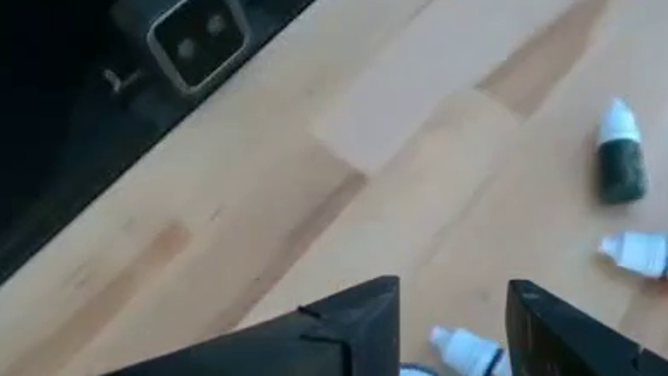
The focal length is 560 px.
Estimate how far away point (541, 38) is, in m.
0.290
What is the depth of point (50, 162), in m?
0.267
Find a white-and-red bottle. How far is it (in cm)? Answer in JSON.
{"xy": [474, 366], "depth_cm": 21.0}
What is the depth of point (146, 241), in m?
0.251
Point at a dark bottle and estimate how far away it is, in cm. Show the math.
Location: (622, 155)
Edges: (596, 151), (641, 151)
Span in the image = 641 - 596 = 45 px
Physical span ≈ 1.9 cm
Distance from the camera = focal length * physical span / span in the image = 560 * 1.9 / 45 = 23.6 cm
